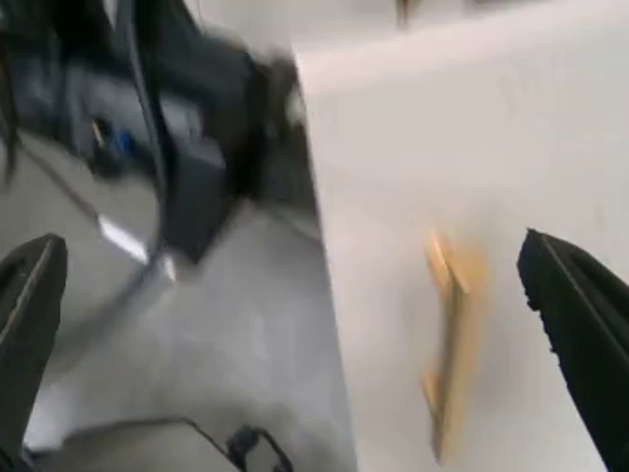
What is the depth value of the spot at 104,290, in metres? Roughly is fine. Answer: 0.99 metres
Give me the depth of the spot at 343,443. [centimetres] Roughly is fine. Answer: 88 centimetres
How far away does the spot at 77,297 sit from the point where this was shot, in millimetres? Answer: 963 millimetres
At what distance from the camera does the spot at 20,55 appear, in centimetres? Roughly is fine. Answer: 25 centimetres
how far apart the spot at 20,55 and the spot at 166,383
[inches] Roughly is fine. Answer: 32 inches
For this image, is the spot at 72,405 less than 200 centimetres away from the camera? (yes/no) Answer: yes
